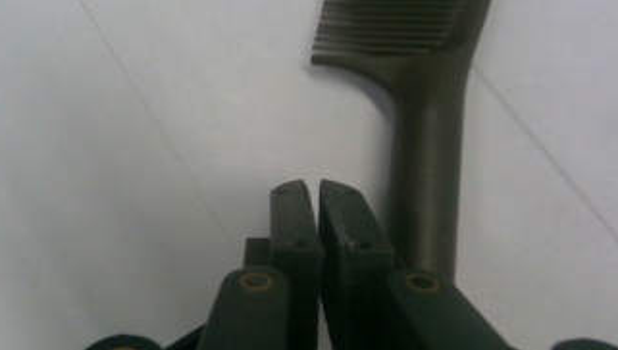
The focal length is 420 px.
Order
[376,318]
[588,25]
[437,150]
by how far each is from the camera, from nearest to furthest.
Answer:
[376,318] < [437,150] < [588,25]

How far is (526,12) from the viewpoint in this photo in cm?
13.8

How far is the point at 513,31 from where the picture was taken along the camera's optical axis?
13.6cm

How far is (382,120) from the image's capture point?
132mm

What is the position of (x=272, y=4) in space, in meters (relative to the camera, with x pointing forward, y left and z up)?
(0.141, 0.012, 0.056)

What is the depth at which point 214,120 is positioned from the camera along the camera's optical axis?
0.437 ft

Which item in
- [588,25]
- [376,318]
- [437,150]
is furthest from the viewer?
[588,25]

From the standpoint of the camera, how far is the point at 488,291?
0.121m

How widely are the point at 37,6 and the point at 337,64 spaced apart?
10.9 cm

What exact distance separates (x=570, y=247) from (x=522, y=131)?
0.036m

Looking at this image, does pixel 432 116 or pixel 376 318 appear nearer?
pixel 376 318

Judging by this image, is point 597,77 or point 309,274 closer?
point 309,274

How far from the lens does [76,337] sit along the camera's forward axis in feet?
0.395

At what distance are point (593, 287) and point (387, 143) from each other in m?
0.069

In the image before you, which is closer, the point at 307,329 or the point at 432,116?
the point at 307,329

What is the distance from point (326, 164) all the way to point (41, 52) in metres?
0.106

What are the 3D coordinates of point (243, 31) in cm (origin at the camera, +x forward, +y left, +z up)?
(13.9, 2.2, 4.7)

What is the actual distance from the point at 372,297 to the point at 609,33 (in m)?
0.118

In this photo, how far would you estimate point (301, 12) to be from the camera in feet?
0.459

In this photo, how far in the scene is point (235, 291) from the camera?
0.220ft

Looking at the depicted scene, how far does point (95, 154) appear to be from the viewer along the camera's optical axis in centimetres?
13.2

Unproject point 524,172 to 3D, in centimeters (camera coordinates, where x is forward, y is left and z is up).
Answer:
(12.7, -6.3, 0.1)

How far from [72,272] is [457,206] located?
0.117m
